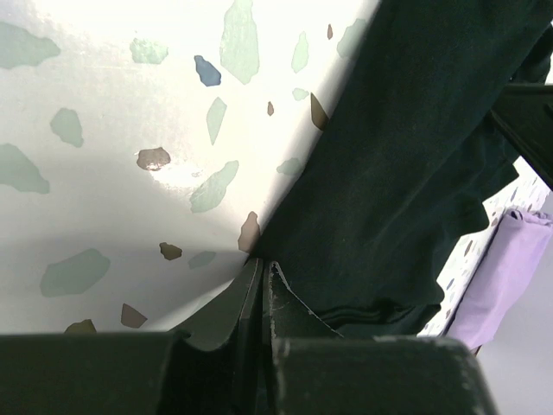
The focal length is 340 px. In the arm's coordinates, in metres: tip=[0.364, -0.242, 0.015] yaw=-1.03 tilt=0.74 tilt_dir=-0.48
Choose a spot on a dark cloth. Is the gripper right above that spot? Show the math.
Dark cloth: at (406, 162)
Going straight down, the gripper lands at: (255, 258)
Error right in the image: about 0.085 m
Error up in the image: about 0.033 m
Image right, in the arm's axes = (cos(yaw), sin(yaw)) = (cos(-1.03), sin(-1.03)) = (0.515, -0.857)
Image up, in the arm's axes = (-sin(yaw), cos(yaw)) = (0.857, 0.515)
Move = error right * image right + error up * image up = 0.085 * (0.515, -0.857) + 0.033 * (0.857, 0.515) = (0.072, -0.056) m
Target = tip + move = (0.364, -0.242) + (0.072, -0.056) = (0.436, -0.298) m
Length of the move = sqrt(0.072^2 + (-0.056)^2) = 0.091 m
Lined up (within 0.02 m)? 0.091 >= 0.02, so no
